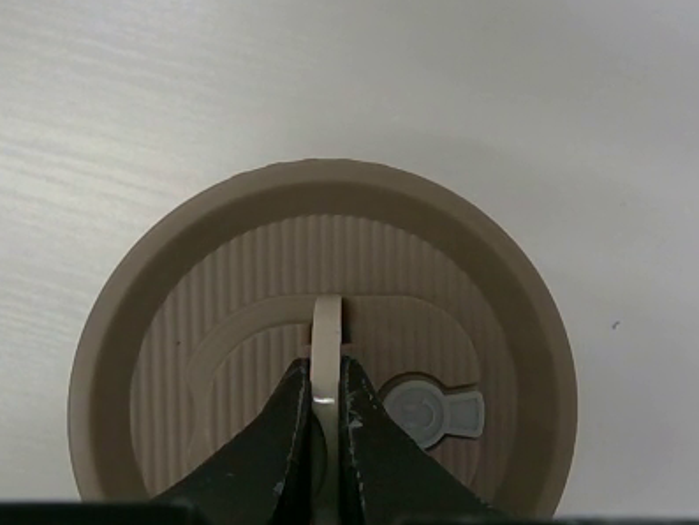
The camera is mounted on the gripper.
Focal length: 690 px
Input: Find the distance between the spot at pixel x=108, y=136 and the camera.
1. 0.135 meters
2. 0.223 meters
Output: 2.
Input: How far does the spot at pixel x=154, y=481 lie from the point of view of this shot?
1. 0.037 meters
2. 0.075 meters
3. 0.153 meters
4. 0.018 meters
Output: 3.
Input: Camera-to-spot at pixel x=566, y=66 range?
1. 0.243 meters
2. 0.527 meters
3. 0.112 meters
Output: 1.
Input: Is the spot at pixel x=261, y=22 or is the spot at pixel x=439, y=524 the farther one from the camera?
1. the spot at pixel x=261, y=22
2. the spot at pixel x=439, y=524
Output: 1.
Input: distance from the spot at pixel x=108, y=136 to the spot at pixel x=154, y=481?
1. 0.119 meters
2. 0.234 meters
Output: 1.
